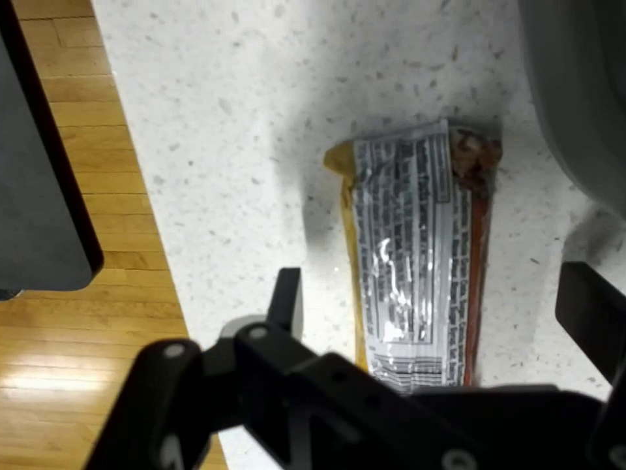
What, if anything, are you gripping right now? Nothing; the gripper is open.
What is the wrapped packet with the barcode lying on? A white speckled countertop.
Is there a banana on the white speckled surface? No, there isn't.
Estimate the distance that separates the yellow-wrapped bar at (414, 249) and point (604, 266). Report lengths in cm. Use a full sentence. distance from the yellow-wrapped bar at (414, 249) to point (604, 266) is roughly 7.4 cm
